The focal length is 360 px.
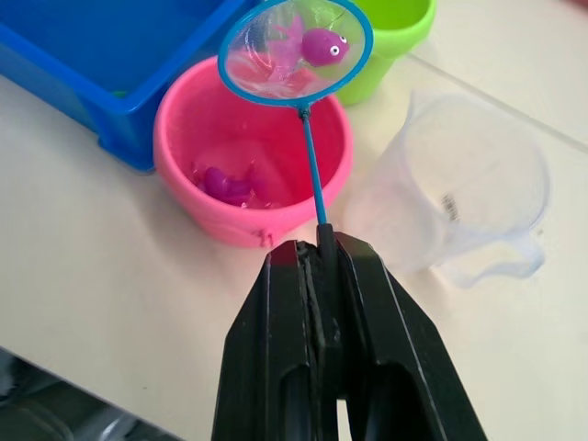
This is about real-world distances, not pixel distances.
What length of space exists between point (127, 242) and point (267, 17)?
0.172 metres

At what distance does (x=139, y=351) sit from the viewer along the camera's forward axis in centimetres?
23.0

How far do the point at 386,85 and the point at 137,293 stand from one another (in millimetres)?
290

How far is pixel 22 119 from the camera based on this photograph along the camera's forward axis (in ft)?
0.868

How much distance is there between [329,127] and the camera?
0.225 meters

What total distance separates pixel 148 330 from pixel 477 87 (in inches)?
15.12

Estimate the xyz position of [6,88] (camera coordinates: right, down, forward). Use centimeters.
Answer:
(-22.1, -10.0, 27.3)

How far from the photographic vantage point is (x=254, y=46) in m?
0.181

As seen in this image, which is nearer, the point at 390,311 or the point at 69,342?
the point at 390,311

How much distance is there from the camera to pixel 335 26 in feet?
0.574

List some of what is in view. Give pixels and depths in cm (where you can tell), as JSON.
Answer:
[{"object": "glossy pink plastic fish", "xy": [322, 43], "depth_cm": 17.5}, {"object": "clear plastic cup", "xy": [469, 183]}, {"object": "thin stick", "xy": [314, 166]}]

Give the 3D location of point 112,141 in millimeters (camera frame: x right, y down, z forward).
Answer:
(-133, -56, 262)

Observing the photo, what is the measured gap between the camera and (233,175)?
0.897 ft

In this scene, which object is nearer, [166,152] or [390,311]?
[390,311]

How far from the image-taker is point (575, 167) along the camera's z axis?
0.358 meters

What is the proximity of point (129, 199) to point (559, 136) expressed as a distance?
1.389 ft

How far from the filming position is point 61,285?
0.234 m

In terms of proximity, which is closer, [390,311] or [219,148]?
[390,311]
